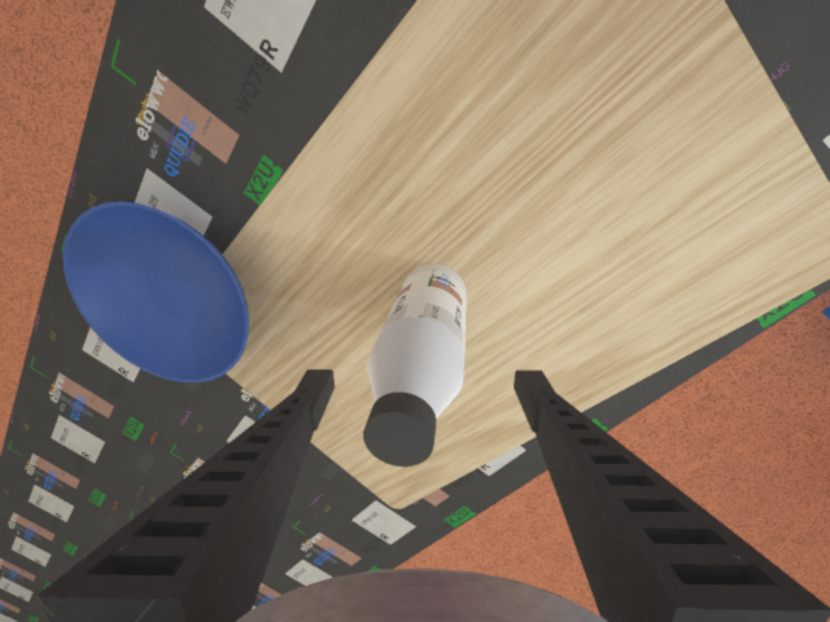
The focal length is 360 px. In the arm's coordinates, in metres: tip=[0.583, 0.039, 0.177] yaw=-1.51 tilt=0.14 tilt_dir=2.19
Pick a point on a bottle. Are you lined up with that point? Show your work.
Bottle: at (416, 366)
Going straight down, the gripper lands at: (448, 256)
Gap right in the image: about -0.007 m
Gap up in the image: about -0.016 m
Image right, in the arm's axes = (cos(yaw), sin(yaw)) = (cos(-1.51), sin(-1.51)) = (0.061, -0.998)
Image up, in the arm's axes = (-sin(yaw), cos(yaw)) = (0.998, 0.061)
Move = gap right * image right + gap up * image up = -0.007 * (0.061, -0.998) + (-0.016) * (0.998, 0.061) = (-0.016, 0.006) m
New position = tip + move = (0.583, 0.039) + (-0.016, 0.006) = (0.567, 0.045) m
Distance to move = sqrt((-0.016)^2 + 0.006^2) = 0.017 m
Lined up (within 0.02 m)? 0.017 < 0.02, so yes
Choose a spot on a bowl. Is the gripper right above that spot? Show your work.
Bowl: at (156, 292)
Going straight down, the gripper lands at: (448, 256)
Gap right in the image: about -0.265 m
Gap up in the image: about -0.040 m
Image right, in the arm's axes = (cos(yaw), sin(yaw)) = (cos(-1.51), sin(-1.51)) = (0.061, -0.998)
Image up, in the arm's axes = (-sin(yaw), cos(yaw)) = (0.998, 0.061)
Move = gap right * image right + gap up * image up = -0.265 * (0.061, -0.998) + (-0.040) * (0.998, 0.061) = (-0.056, 0.262) m
New position = tip + move = (0.583, 0.039) + (-0.056, 0.262) = (0.527, 0.301) m
Distance to move = sqrt((-0.056)^2 + 0.262^2) = 0.268 m
Lined up (within 0.02 m)? 0.268 >= 0.02, so no
